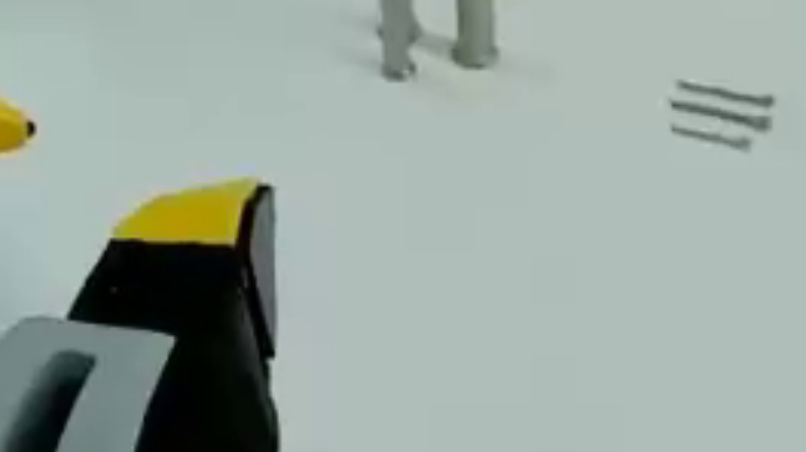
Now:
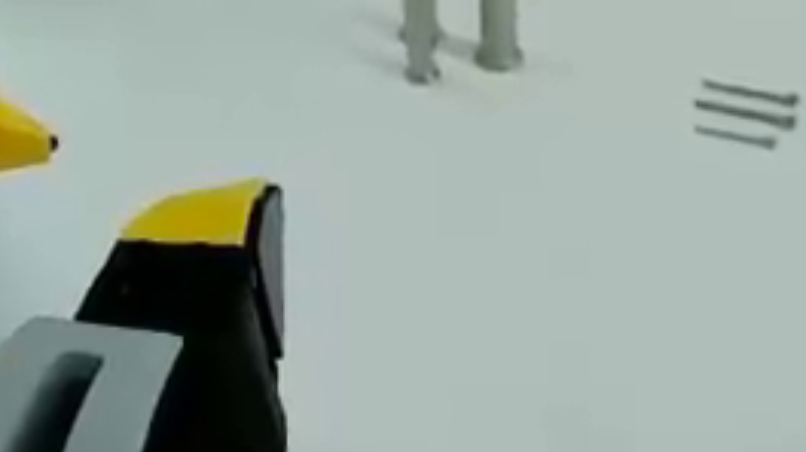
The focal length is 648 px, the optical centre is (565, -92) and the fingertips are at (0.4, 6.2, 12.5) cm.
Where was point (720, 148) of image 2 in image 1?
[696, 149]
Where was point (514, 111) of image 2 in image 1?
[493, 110]
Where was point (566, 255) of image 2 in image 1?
[544, 255]
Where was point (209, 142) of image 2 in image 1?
[191, 138]
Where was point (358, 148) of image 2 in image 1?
[337, 145]
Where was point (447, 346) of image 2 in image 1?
[427, 347]
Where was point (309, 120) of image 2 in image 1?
[293, 119]
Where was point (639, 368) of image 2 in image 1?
[619, 371]
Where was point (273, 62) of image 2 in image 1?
[252, 57]
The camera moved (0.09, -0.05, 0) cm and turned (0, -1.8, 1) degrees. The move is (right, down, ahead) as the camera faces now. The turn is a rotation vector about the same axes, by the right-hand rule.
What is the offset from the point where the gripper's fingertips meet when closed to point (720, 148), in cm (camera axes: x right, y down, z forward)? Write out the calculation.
In image 1: (696, 149)
Lens distortion: too large to triangulate
Estimated depth: about 27.7 cm
Right of the camera: about 7.1 cm
Down from the camera: about 11.0 cm
Offset = (right, down, depth) - fingertips = (7.1, 11.0, 27.7) - (0.4, 6.2, 12.5) = (6.7, 4.8, 15.2) cm
Would the fingertips close on that exact spot? no
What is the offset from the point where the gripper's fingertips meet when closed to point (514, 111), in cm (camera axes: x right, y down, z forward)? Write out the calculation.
In image 1: (493, 110)
Lens distortion: small
Without the rotation = (493, 110) rotated by (0, 1.8, -1) degrees = (517, 110)
Disparity in x = 517 - 514 = 3 px, too small to triangulate
Estimated depth: about 30.2 cm
Right of the camera: about -2.5 cm
Down from the camera: about 9.8 cm
Offset = (right, down, depth) - fingertips = (-2.5, 9.8, 30.2) - (0.4, 6.2, 12.5) = (-2.9, 3.6, 17.7) cm
Would the fingertips close on that exact spot? no
